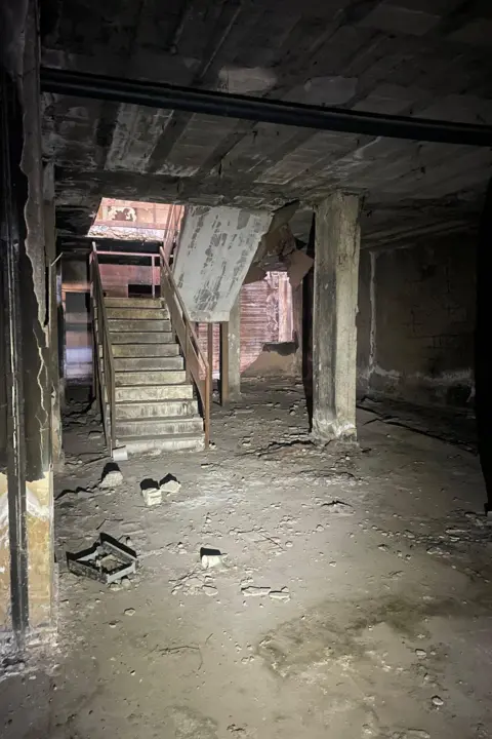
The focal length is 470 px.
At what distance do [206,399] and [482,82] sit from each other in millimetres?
3876

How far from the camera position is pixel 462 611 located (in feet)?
8.52

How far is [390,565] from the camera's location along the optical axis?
3.06 m

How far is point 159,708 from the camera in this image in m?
1.91

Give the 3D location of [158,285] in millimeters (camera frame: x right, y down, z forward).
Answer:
(-2180, -2078, 11664)

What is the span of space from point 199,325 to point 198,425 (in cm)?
591

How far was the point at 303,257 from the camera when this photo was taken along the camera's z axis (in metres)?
7.55

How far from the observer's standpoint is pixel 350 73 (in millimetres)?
2803

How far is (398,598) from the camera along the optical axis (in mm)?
2701

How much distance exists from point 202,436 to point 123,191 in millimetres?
3023

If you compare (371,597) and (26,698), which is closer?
(26,698)

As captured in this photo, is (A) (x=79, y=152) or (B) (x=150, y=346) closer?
(A) (x=79, y=152)

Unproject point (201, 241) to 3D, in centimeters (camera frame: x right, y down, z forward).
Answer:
(-65, -185, 680)

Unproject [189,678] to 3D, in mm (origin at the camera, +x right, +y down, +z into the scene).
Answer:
(-251, 1364, 2070)

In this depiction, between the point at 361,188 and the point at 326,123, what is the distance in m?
2.72

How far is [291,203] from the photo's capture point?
19.3ft

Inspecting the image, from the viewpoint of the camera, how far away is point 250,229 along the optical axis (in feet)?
21.9

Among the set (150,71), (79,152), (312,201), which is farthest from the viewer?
(312,201)

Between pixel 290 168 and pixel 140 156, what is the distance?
4.62 ft

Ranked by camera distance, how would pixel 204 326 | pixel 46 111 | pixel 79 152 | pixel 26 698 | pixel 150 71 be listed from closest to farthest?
pixel 26 698
pixel 150 71
pixel 46 111
pixel 79 152
pixel 204 326

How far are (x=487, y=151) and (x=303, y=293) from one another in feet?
26.0

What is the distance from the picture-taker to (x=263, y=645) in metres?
2.30

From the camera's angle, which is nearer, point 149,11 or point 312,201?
point 149,11
